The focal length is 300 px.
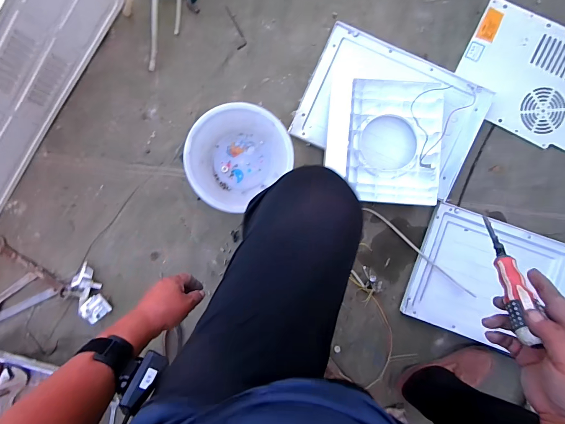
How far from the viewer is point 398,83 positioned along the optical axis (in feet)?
2.46

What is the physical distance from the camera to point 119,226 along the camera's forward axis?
0.80 m

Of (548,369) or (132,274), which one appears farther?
(132,274)

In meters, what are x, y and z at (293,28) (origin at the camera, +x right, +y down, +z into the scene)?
(0.029, -0.472, 0.792)

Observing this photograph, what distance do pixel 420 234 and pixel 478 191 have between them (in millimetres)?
190

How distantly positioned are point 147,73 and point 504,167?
3.107 ft

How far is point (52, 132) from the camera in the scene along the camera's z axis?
0.79 meters

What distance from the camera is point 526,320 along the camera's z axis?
0.34 metres

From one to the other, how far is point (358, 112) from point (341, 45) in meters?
0.17

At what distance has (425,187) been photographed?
0.73 m

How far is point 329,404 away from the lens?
320 millimetres

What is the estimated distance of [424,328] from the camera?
775 mm

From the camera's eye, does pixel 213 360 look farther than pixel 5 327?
No

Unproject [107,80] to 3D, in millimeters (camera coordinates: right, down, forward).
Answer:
(-451, -338, 782)

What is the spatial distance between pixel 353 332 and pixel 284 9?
0.85 meters

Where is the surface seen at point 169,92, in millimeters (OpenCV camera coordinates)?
(-295, -311, 792)

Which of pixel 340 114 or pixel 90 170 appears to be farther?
pixel 90 170

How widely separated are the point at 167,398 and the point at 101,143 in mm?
683

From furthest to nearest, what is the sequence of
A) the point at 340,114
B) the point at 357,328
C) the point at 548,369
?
1. the point at 357,328
2. the point at 340,114
3. the point at 548,369

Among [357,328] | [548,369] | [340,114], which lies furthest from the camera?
[357,328]

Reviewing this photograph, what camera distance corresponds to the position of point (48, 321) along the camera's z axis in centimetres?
79.7

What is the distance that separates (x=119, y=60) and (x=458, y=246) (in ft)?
3.22

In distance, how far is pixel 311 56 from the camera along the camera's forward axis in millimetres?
787
